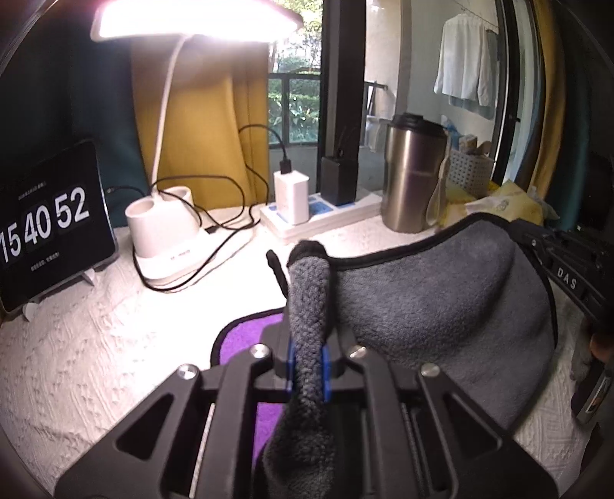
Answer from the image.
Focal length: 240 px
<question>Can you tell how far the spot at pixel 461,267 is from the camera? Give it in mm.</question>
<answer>165 mm.</answer>
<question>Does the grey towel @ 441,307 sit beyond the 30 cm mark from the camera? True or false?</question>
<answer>False.</answer>
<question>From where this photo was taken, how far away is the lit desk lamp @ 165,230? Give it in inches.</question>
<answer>9.6 in.</answer>
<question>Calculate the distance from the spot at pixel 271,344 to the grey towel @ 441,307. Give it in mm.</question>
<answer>118 mm.</answer>
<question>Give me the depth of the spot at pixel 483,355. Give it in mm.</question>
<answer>115 mm.</answer>
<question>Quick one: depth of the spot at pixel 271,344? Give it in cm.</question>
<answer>8.9 cm.</answer>
